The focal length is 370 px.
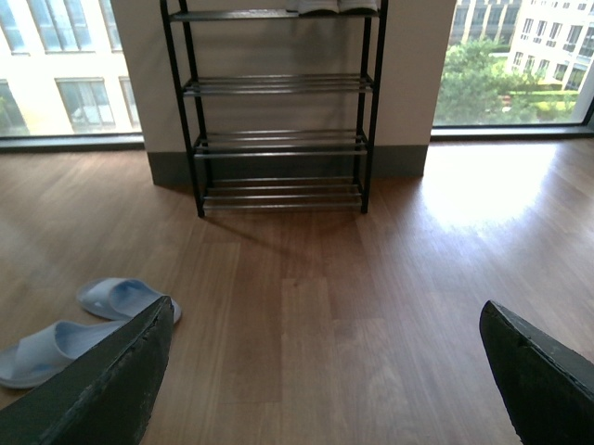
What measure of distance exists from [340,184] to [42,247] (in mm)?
911

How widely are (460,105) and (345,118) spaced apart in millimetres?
677

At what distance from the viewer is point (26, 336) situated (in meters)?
0.721

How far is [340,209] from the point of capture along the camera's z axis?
3.738 ft

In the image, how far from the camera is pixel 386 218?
1.096 metres

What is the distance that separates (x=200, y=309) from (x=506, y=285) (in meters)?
0.692

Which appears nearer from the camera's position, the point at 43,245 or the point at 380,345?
the point at 380,345

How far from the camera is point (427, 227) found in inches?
41.60

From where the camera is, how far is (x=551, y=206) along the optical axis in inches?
45.83

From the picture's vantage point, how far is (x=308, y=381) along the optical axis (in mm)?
645

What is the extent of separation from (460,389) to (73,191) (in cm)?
126.0

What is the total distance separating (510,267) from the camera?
0.901m

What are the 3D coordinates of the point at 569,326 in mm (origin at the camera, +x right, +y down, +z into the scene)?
(550, 202, 739)

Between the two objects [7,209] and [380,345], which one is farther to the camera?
[7,209]

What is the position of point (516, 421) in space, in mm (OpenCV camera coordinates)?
(51, 45, 85)

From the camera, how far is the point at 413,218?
3.597ft

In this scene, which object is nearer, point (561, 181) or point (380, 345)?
point (380, 345)
